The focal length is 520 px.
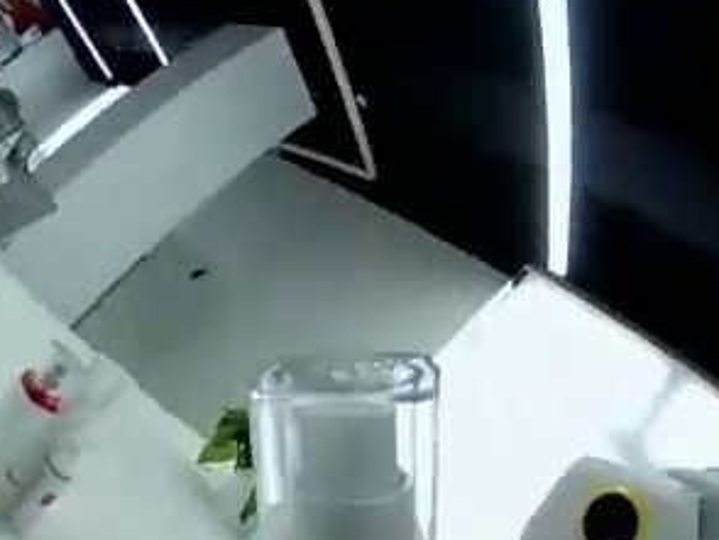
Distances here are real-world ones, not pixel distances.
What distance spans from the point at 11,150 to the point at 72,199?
1546 millimetres

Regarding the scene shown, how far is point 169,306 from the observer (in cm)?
349.9

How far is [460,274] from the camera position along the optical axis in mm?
3227

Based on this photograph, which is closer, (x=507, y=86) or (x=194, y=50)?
(x=507, y=86)

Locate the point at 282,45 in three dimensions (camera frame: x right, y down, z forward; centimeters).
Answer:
(-49.2, -148.3, 311.9)

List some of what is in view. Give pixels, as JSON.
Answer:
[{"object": "red band", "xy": [42, 392]}]

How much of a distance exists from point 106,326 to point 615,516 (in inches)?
153.74

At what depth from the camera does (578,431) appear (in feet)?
7.89

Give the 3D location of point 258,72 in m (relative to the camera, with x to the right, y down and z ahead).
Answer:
(-0.634, -1.280, 3.084)

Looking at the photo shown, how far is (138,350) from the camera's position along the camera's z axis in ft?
10.83

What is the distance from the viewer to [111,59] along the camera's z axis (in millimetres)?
5446

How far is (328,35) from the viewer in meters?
2.88

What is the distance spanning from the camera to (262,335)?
318.3 centimetres

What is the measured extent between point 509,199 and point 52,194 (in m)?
2.66

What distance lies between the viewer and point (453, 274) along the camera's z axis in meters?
3.24

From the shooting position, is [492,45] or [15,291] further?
[492,45]

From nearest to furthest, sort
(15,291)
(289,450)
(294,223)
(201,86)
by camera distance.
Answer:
(289,450)
(15,291)
(201,86)
(294,223)

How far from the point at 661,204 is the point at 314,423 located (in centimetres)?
261.0
